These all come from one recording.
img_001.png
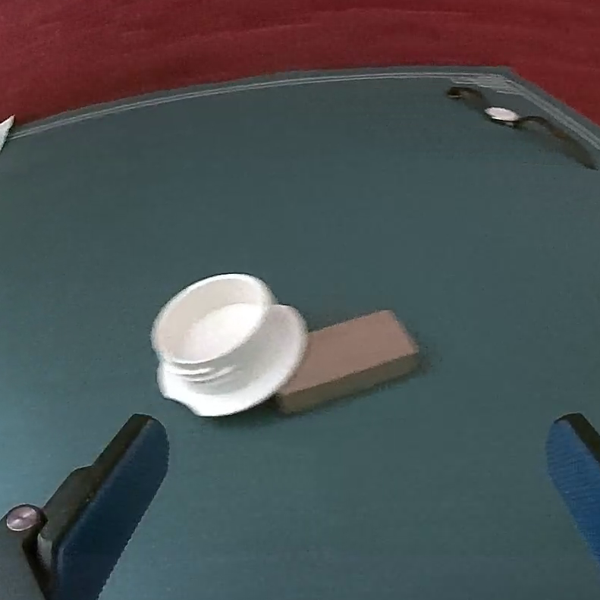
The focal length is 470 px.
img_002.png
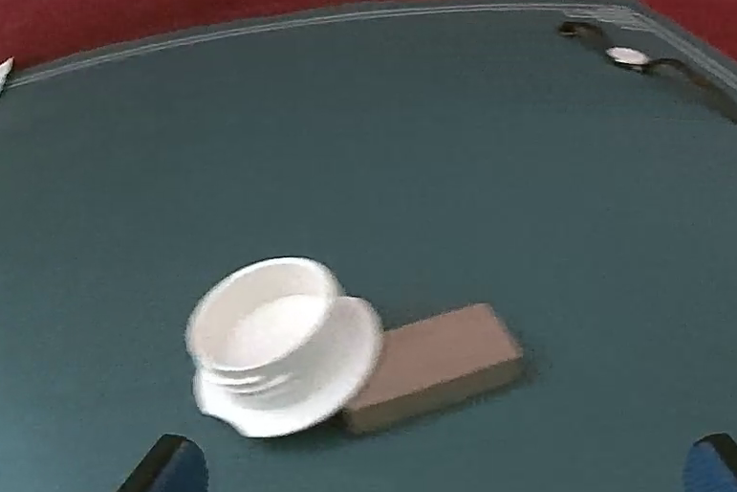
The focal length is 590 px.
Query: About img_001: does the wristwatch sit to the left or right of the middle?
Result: right
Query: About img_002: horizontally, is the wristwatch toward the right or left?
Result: right
